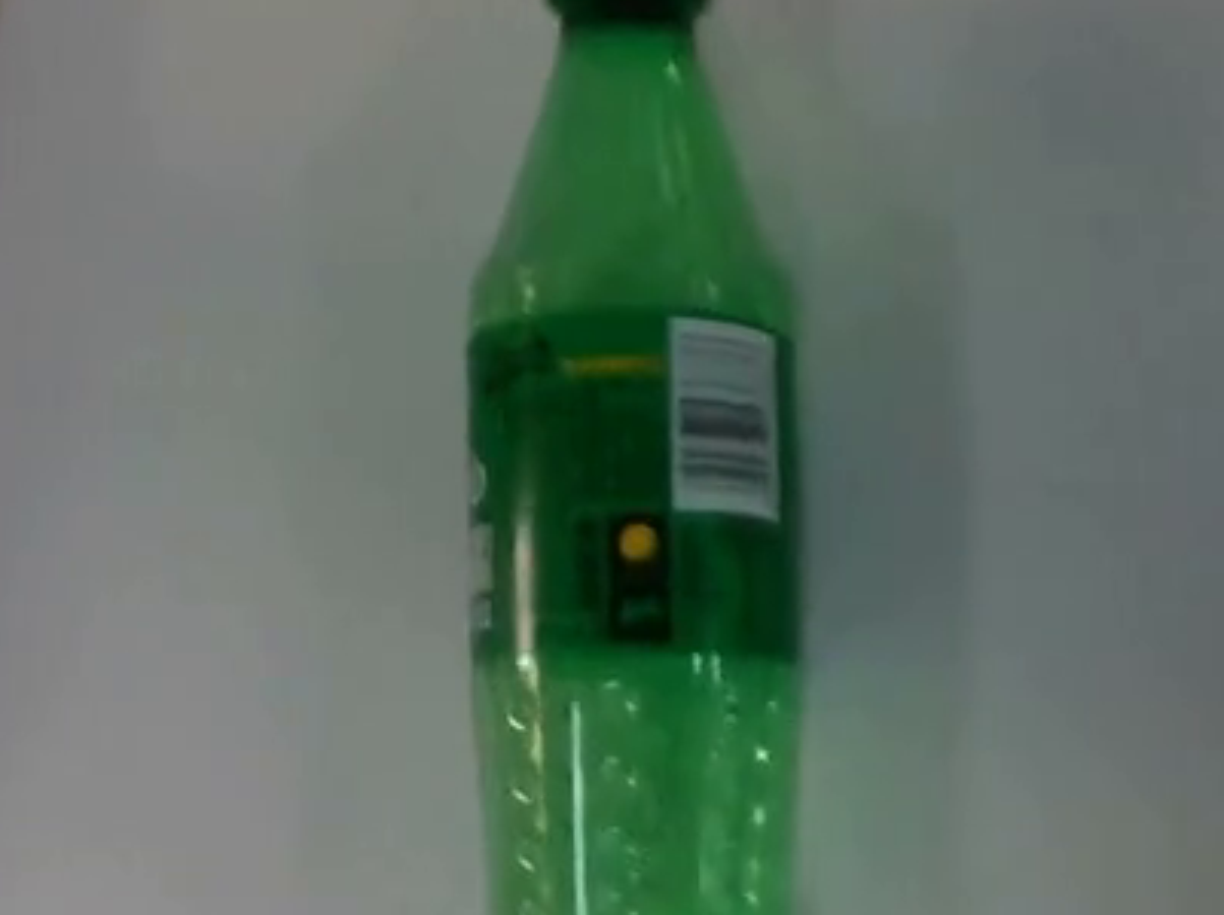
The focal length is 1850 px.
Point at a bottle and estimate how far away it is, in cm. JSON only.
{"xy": [633, 358], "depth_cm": 32.6}
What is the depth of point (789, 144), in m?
0.389
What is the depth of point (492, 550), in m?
0.340
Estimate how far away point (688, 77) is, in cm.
35.4
